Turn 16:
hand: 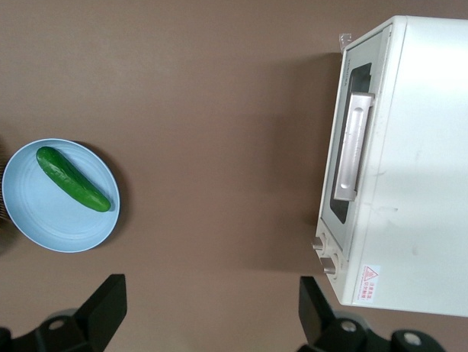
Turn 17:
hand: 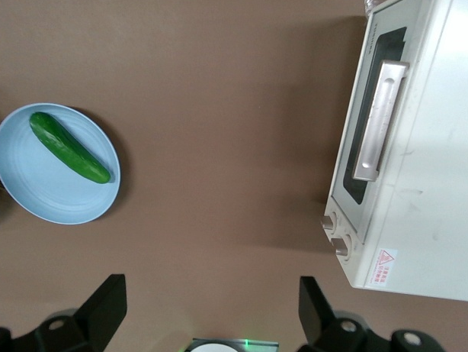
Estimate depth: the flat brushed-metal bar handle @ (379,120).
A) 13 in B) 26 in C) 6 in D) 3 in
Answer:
A)
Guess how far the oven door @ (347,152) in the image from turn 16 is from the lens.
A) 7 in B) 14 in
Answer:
B)
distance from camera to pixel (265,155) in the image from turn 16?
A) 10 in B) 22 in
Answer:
B)
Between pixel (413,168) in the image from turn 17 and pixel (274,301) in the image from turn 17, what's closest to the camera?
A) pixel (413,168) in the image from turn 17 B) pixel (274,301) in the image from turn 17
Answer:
A)
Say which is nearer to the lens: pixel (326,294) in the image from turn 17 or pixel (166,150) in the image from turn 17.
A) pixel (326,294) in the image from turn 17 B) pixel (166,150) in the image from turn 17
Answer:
B)
